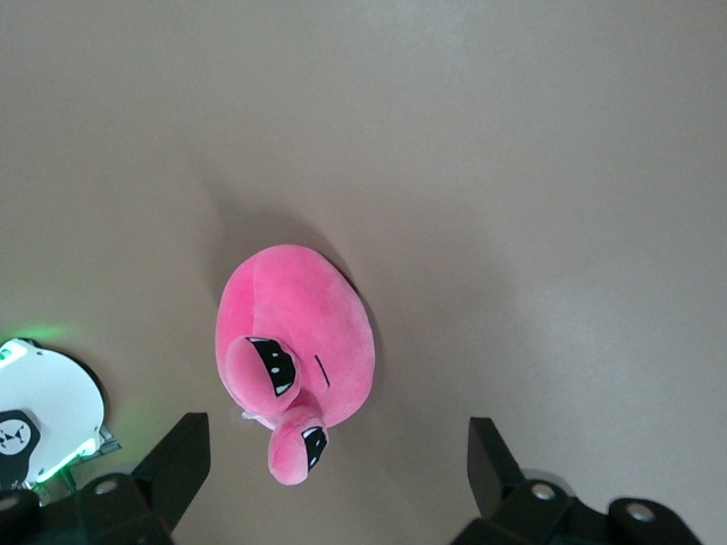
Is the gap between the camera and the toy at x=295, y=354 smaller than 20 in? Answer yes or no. yes
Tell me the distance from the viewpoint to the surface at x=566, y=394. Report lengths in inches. 18.3 in
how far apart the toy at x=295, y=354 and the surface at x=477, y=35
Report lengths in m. 0.309 m
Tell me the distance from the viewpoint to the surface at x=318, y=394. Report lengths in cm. 37.3 cm
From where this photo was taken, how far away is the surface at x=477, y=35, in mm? 371 mm
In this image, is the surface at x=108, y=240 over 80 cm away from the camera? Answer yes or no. no
